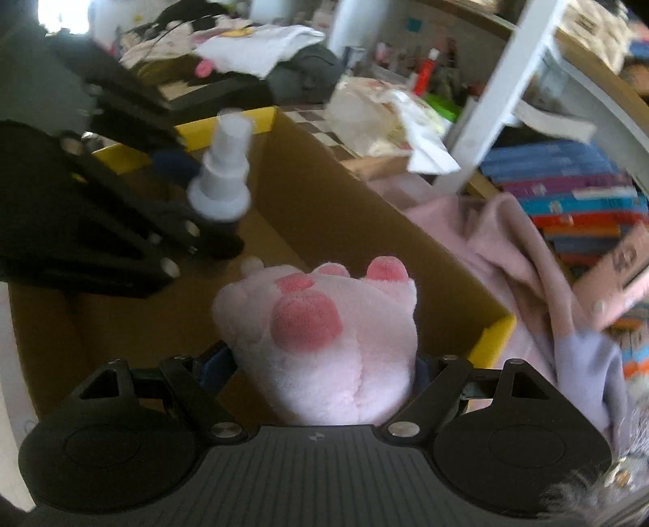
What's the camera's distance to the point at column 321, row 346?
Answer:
~3.2 in
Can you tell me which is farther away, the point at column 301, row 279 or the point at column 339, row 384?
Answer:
The point at column 301, row 279
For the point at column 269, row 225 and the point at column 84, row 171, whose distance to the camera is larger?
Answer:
The point at column 269, row 225
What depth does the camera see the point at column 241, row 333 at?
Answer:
~3.9 in
